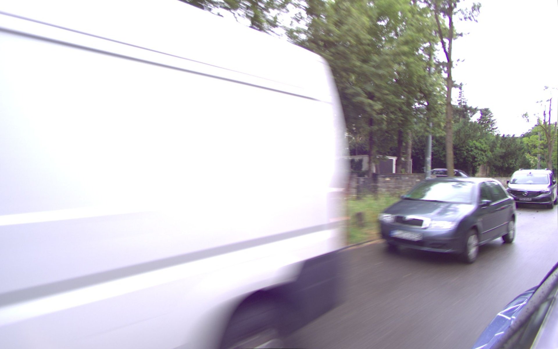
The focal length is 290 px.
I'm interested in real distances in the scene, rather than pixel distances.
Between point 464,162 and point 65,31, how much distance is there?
99.6ft

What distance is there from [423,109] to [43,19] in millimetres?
17322

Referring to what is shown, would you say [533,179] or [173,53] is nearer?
[173,53]

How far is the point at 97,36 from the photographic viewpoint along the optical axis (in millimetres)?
1291

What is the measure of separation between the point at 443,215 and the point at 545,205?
1405 centimetres

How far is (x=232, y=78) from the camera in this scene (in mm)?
1565

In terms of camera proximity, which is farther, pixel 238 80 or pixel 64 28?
pixel 238 80

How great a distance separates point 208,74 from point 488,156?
34065mm

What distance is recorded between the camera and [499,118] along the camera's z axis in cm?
6854

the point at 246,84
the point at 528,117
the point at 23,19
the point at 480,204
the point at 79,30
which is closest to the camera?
the point at 23,19

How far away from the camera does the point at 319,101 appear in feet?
7.04

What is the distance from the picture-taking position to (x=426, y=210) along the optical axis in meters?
5.21

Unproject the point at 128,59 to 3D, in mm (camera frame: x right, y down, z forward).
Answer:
(-668, -488, 1313)

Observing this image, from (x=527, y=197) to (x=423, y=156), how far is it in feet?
45.4

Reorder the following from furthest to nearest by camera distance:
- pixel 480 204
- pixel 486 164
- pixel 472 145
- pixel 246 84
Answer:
pixel 486 164
pixel 472 145
pixel 480 204
pixel 246 84

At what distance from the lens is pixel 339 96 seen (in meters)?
2.37

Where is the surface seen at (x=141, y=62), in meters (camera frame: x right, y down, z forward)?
(-0.62, -0.48, 1.34)

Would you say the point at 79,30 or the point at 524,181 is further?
the point at 524,181

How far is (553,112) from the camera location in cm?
3541

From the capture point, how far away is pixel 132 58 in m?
1.39

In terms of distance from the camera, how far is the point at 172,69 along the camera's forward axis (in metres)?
1.42

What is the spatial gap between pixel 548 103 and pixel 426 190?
44.6 metres

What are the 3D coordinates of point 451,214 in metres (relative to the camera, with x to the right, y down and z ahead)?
(3.00, 0.72, 4.91)
